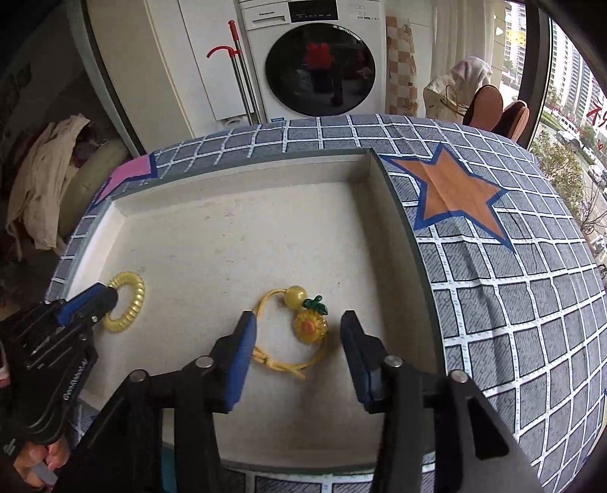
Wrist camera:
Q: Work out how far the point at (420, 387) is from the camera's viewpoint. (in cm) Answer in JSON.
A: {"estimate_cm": 6.2}
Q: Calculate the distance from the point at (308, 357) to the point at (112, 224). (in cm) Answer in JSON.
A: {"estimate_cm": 26.9}
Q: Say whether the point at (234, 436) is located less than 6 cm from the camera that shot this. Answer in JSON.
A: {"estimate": false}
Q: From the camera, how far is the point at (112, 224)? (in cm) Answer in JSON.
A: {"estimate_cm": 21.8}
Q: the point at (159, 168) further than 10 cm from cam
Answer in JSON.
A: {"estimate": true}
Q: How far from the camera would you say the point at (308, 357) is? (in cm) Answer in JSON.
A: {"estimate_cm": 12.6}
